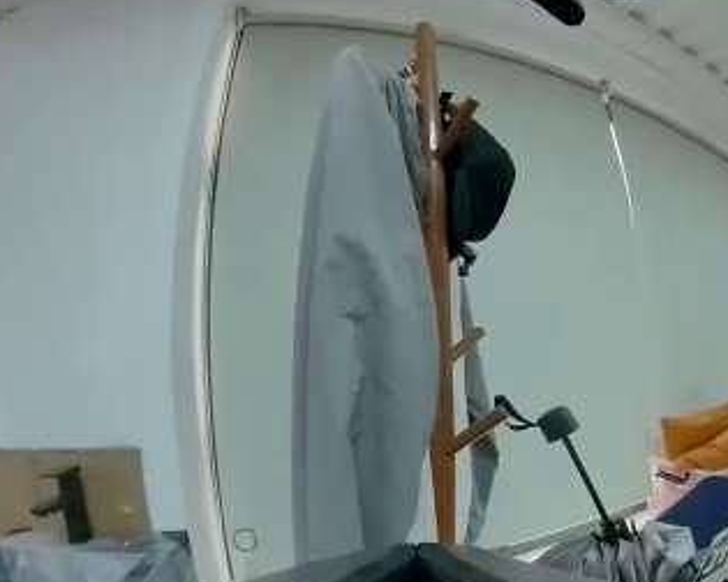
The image puts pixel (310, 467) at a depth of eighteen centimetres.
Between pixel (636, 183) and pixel (121, 324), the more distant from the lens is pixel (636, 183).
Between pixel (604, 211) and pixel (530, 465), the one that lies farther from the camera is pixel (604, 211).
The distance from the camera to pixel (652, 301) comes out to one hundred thirty centimetres.
Pixel (581, 139) lies at roughly one hundred forty-four centimetres from the camera.
The straight-line distance between pixel (604, 211) and pixel (581, 139) is thirty-seven centimetres.
Pixel (121, 324) and pixel (310, 467) are seventy-eight centimetres apart.
